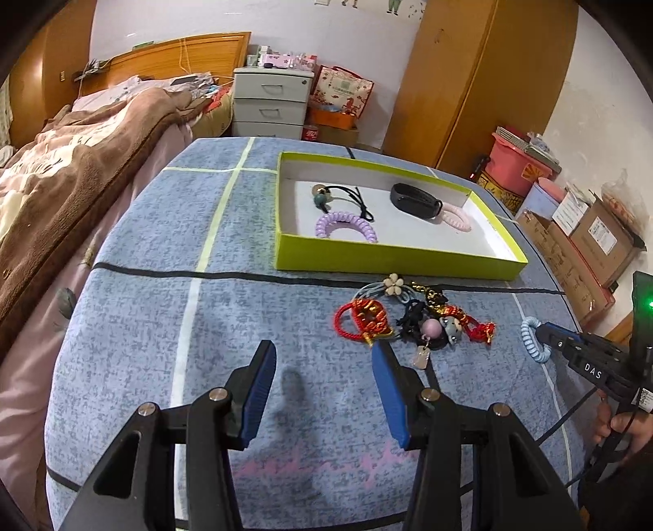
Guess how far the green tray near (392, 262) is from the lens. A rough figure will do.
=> ~0.19 m.
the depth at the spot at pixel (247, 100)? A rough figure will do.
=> ~0.98 m.
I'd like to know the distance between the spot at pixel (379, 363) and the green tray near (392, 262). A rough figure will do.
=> ~0.10 m.
